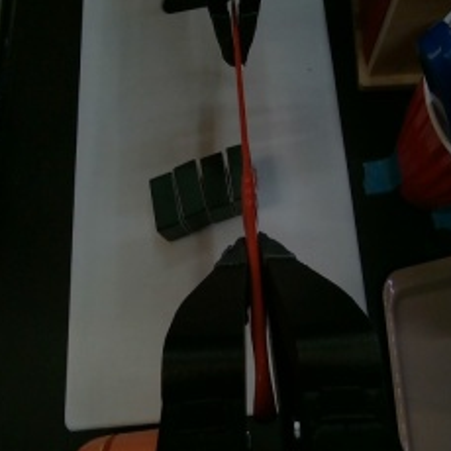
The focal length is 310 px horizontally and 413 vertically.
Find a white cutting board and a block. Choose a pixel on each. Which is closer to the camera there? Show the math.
White cutting board: at (157, 93), depth ≈ 32.4 cm
Block: at (169, 224), depth ≈ 26.2 cm
Depths: 26.2 < 32.4
Closer to the camera: block
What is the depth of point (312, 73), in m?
0.31
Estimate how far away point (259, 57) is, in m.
0.32
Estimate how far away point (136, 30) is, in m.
0.34
